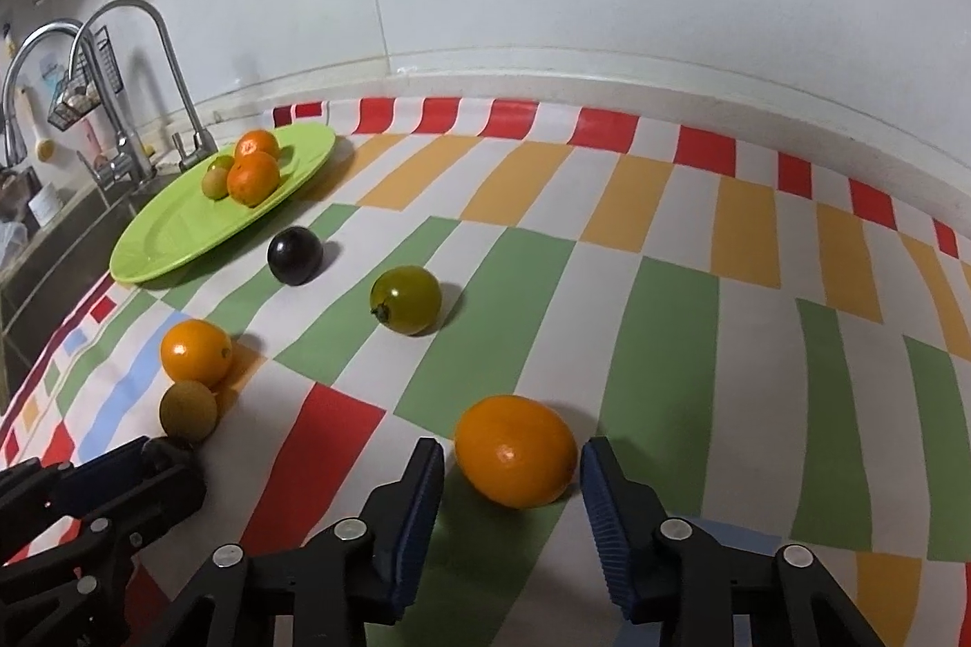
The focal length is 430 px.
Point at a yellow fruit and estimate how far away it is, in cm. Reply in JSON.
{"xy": [188, 407], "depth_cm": 12.9}
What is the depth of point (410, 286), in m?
0.16
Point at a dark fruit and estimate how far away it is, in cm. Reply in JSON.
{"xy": [296, 254], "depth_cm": 18.8}
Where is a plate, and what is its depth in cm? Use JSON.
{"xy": [181, 226], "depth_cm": 26.3}
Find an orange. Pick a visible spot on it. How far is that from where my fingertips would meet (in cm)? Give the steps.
Where the fingertips would meet: at (515, 452), depth ≈ 12.9 cm
Orange: at (514, 450), depth ≈ 10.5 cm
Forward = object depth − fingertip depth = 10.5 − 12.9 = -2.4 cm
Right of the fingertips ≈ 0.0 cm
Down from the fingertips ≈ -0.7 cm
Straight-line distance = √(forward² + right² + down²) = √((-2.4)² + 0.0² + (-0.7)²) = 2.5 cm
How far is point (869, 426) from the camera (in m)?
0.12
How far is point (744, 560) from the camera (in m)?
0.07
